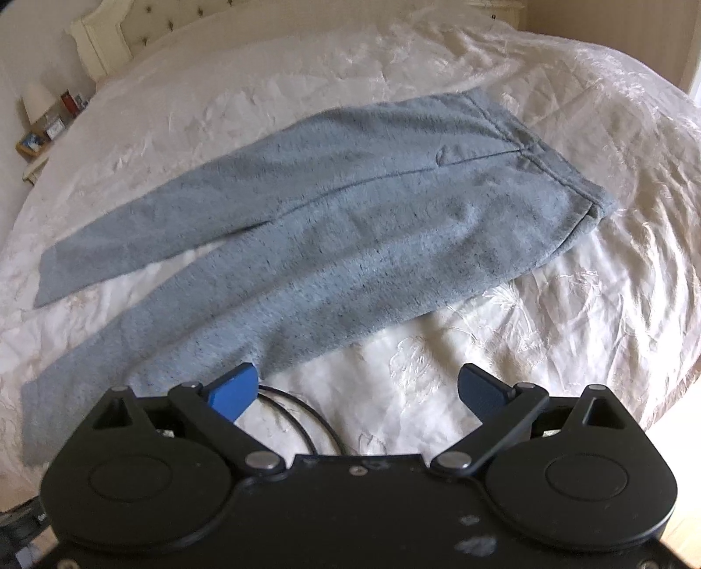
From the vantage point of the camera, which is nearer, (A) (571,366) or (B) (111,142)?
(A) (571,366)

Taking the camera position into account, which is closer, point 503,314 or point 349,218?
point 503,314

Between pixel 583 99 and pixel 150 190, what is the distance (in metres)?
0.72

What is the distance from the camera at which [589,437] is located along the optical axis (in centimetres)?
5.4

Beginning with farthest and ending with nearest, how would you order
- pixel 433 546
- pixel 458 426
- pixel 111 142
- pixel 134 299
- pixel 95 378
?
pixel 111 142 > pixel 134 299 > pixel 95 378 > pixel 458 426 > pixel 433 546

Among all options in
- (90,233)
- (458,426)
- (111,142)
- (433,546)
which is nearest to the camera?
(433,546)

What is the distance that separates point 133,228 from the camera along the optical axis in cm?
39.2

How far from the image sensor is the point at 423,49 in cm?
57.6

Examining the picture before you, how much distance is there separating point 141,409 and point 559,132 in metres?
0.53

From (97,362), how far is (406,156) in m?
0.46

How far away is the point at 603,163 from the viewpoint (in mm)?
330

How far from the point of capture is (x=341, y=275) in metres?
0.30

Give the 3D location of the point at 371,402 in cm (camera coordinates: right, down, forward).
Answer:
(1.1, 9.1, 25.2)

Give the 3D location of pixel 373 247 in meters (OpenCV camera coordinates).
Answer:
(0.015, -0.041, 0.305)

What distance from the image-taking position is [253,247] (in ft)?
1.10

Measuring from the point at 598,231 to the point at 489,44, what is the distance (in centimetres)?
57.6

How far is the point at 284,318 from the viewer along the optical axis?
0.29 meters

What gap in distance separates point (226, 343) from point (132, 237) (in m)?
0.25

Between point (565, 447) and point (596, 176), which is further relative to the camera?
point (596, 176)

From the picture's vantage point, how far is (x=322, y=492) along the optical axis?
4.9 centimetres

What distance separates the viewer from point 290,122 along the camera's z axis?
46.2 cm

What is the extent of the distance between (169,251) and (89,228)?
0.24 meters

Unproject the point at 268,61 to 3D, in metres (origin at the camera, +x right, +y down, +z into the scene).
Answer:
(-0.229, -0.584, 0.652)
